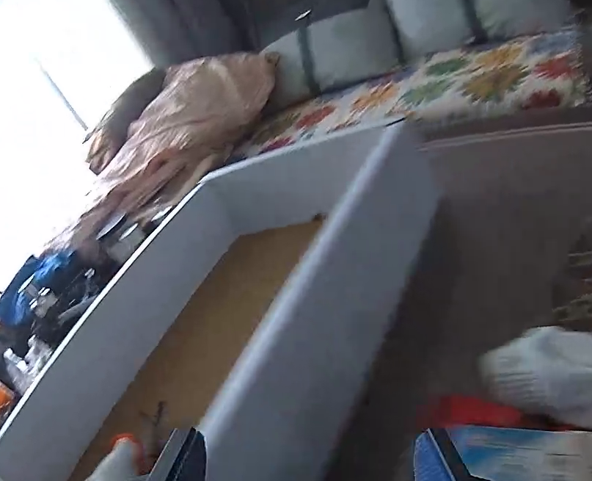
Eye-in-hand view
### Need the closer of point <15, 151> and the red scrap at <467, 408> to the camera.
The red scrap at <467, 408>

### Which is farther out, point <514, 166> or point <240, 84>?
Point <240, 84>

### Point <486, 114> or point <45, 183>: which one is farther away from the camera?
Point <45, 183>

